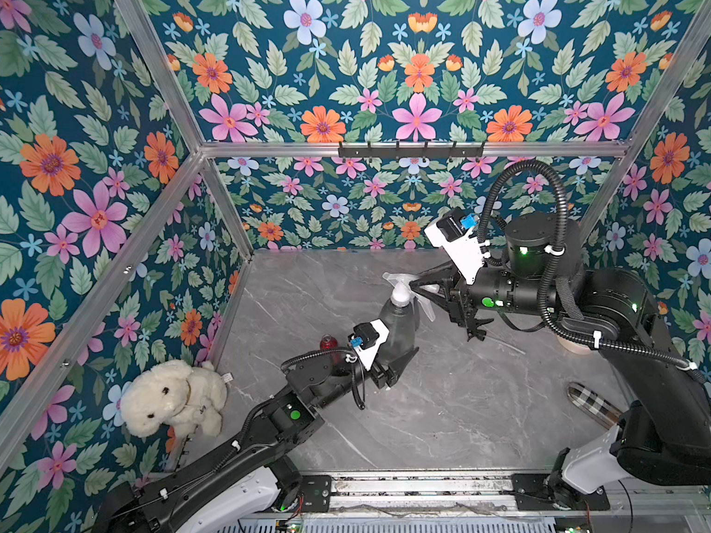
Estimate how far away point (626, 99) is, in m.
0.86
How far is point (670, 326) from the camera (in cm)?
85.2
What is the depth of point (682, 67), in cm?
78.4
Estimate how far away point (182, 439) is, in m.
0.86
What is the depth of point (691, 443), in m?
0.38
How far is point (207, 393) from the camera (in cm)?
84.3
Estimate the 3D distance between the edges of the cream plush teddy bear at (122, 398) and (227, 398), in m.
0.22
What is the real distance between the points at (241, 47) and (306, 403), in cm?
78.6
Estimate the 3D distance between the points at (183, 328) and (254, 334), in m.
0.18
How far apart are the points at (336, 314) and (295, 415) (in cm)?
52.1
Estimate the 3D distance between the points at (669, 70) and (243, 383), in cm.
131.2
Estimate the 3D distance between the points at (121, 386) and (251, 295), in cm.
44.2
